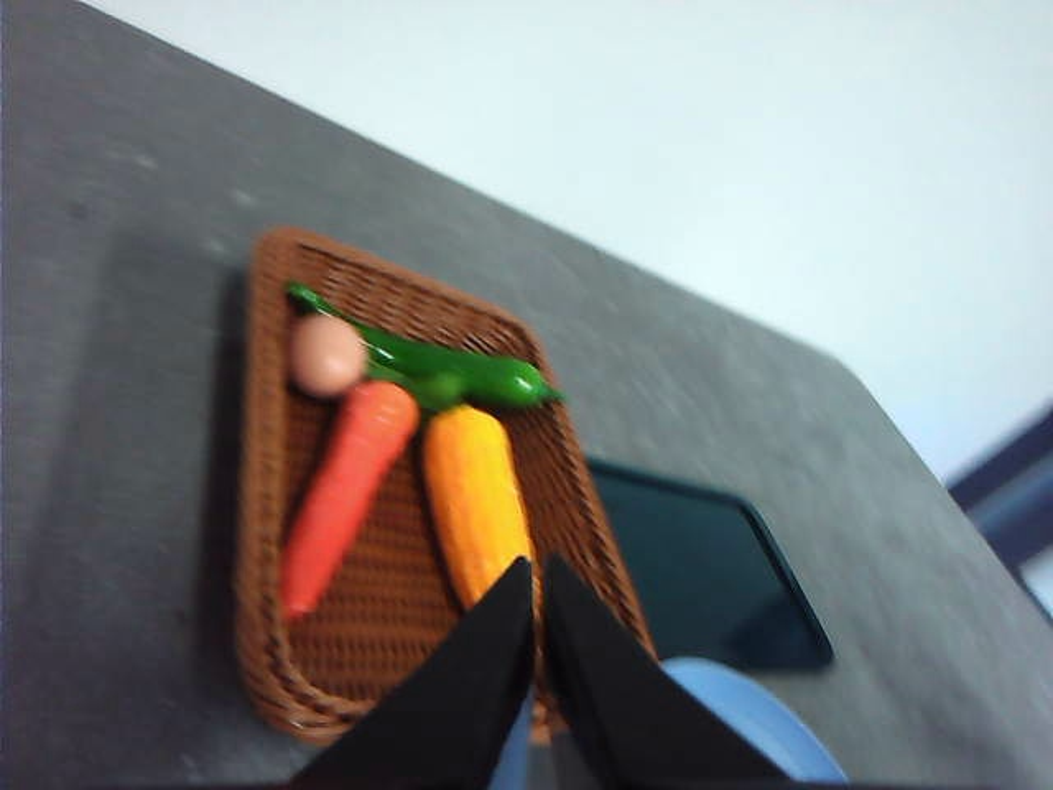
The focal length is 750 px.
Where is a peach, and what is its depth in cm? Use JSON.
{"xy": [328, 354], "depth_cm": 40.2}
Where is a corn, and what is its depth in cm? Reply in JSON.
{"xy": [474, 499], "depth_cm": 38.0}
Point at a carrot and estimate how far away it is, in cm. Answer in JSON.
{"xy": [344, 492], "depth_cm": 34.9}
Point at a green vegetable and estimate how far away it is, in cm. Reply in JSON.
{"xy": [443, 372], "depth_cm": 44.9}
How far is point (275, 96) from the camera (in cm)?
68.6
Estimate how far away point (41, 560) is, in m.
0.292
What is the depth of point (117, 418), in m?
0.355
